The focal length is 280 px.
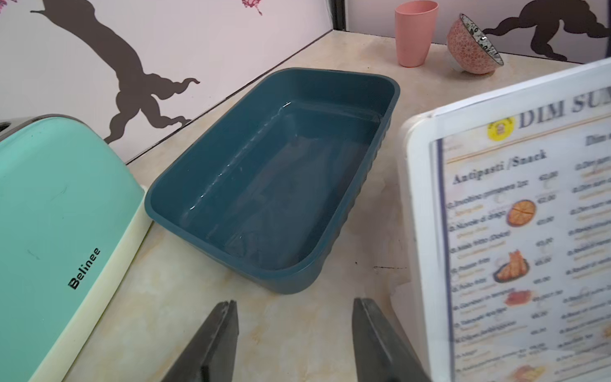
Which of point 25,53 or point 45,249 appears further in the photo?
point 25,53

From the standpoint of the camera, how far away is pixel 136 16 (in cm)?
46.0

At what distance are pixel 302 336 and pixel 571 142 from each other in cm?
25.0

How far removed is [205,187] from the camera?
16.63 inches

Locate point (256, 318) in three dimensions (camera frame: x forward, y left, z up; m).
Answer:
(0.302, 0.052, -0.123)

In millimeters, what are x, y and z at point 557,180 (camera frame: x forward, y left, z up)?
(143, -124, 6)

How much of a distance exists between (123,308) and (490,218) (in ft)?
1.23

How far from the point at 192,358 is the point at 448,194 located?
0.12 metres

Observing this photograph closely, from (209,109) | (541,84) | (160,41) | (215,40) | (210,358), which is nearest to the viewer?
(210,358)

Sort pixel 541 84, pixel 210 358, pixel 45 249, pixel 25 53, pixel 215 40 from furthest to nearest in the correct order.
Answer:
pixel 215 40
pixel 25 53
pixel 45 249
pixel 541 84
pixel 210 358

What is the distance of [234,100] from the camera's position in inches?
24.62

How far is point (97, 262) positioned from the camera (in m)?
0.32

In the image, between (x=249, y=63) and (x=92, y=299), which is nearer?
(x=92, y=299)

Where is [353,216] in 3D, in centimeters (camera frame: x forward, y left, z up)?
(36.4, -6.0, -2.8)

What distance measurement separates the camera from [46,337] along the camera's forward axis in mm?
268

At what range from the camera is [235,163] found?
0.46 m

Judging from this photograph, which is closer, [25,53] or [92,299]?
[92,299]

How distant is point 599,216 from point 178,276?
372 millimetres

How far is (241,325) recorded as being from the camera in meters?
0.30

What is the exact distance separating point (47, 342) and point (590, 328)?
0.43 metres

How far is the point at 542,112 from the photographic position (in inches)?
5.04

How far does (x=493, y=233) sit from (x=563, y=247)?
4.5cm

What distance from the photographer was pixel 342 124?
1.583 feet
